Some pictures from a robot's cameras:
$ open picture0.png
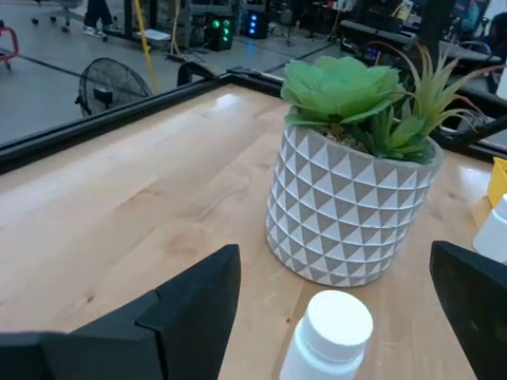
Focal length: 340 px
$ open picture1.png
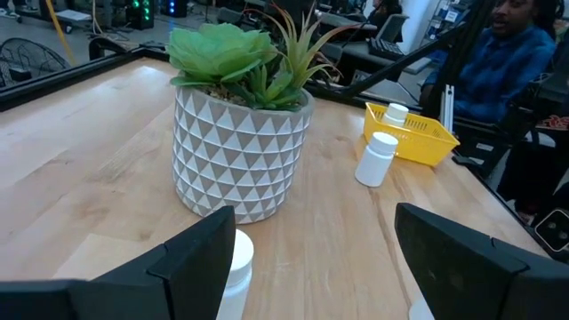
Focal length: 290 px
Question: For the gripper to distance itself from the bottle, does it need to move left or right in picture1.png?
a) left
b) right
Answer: a)

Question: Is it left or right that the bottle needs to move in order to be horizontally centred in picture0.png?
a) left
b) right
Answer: a)

